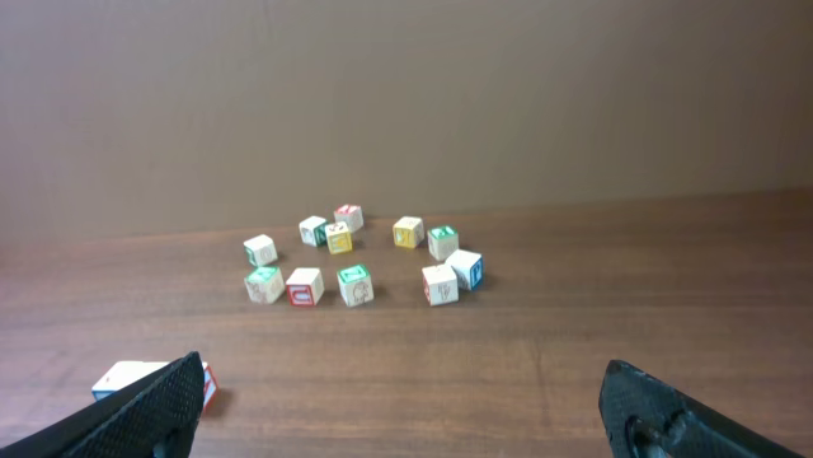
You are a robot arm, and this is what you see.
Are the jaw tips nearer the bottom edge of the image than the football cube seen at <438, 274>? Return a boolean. True
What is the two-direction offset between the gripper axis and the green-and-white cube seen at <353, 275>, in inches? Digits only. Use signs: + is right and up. [-2.1, -6.2]
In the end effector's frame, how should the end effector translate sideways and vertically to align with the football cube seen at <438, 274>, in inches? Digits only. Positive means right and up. [1.4, -5.9]
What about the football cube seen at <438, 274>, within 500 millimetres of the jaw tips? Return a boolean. True
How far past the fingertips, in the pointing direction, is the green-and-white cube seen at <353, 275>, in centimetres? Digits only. 30.8
